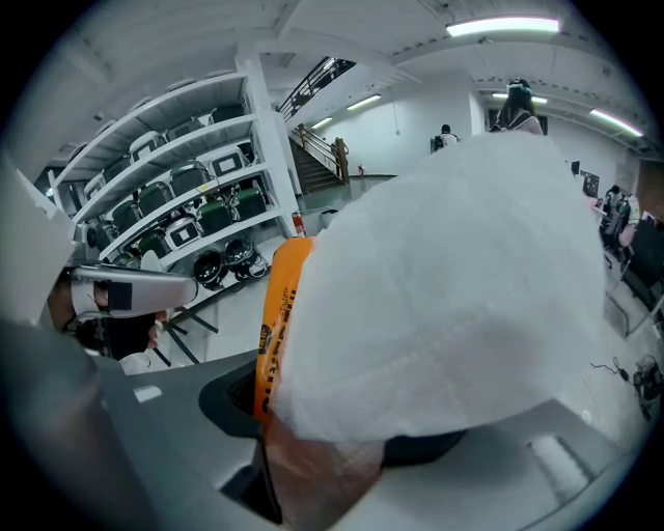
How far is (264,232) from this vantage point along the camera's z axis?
1892 millimetres

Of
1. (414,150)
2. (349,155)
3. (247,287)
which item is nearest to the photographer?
(247,287)

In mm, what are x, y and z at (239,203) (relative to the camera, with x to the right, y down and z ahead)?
(-787, -566, 1153)

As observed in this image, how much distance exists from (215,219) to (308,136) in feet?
17.537

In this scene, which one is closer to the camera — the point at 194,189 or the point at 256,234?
the point at 194,189

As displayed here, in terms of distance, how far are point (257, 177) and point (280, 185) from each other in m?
0.445

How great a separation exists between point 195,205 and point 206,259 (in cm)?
64.6

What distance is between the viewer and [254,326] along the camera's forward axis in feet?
3.629

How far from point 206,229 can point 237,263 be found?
41.0 cm

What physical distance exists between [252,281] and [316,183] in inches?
133.70

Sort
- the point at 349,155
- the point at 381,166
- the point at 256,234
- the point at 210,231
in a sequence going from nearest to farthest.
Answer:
1. the point at 210,231
2. the point at 256,234
3. the point at 381,166
4. the point at 349,155

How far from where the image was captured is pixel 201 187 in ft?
2.934

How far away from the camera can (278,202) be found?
5.279ft

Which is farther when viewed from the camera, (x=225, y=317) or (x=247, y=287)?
(x=247, y=287)

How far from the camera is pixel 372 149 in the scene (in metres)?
3.983

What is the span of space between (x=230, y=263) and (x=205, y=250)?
51.9cm

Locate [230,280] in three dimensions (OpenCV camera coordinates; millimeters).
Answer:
(-991, 96, 1375)

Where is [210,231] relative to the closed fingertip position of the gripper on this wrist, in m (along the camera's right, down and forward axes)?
(-1.050, -0.390, 1.030)

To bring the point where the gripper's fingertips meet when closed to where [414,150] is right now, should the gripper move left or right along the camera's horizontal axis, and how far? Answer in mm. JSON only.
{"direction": "right", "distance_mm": 2049}

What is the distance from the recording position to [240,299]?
1.367 m

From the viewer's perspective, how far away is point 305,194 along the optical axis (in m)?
3.633

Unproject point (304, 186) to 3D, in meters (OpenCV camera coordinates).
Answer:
(-0.683, -2.070, 3.535)

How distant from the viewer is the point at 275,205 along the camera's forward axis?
5.182 ft

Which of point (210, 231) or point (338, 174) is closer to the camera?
point (210, 231)

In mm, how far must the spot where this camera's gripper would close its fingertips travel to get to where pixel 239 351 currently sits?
1182

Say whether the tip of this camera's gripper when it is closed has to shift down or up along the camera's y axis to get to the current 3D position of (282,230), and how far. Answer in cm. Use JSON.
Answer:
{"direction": "up", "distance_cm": 55.5}

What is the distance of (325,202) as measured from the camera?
2.960m
